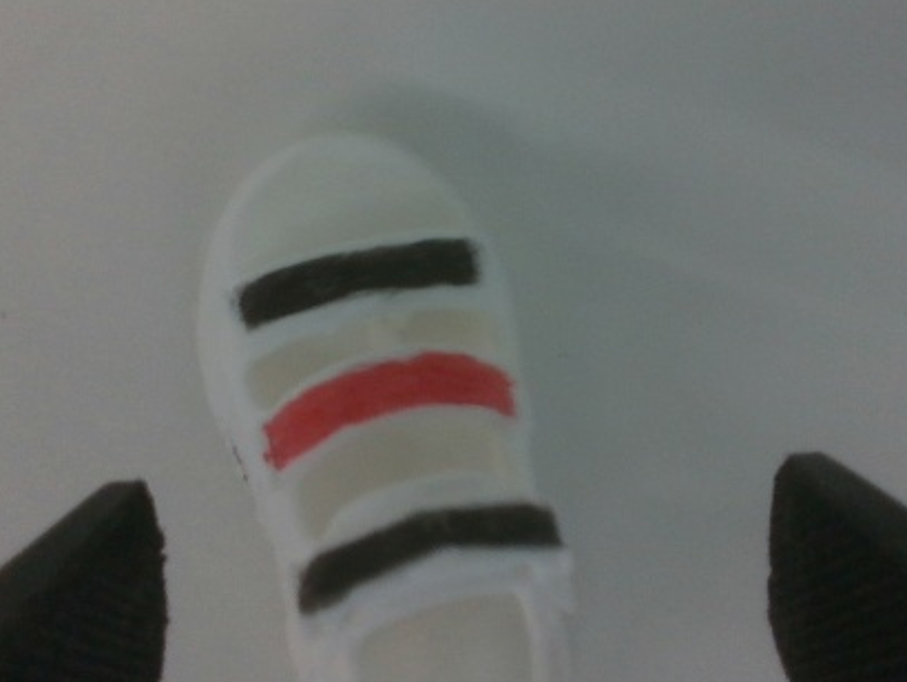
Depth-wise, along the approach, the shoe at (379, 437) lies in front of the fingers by 38 mm.
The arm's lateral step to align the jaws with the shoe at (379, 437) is 14 mm to the left.
